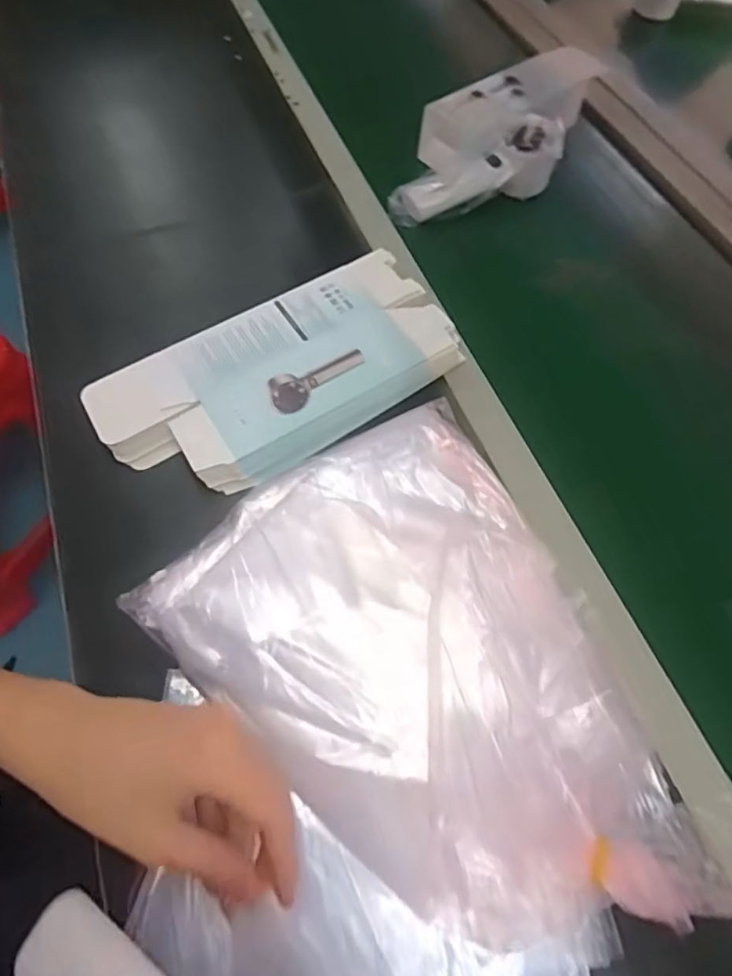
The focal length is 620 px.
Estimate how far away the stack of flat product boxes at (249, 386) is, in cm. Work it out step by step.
Edges: (116, 460), (441, 310)
True size ≈ 27.6 cm
Apparent size = √((441 - 116)² + (460 - 310)²) = 358 px
Depth = focal length · true size / apparent size = 620 · 27.6 / 358 = 47.8 cm
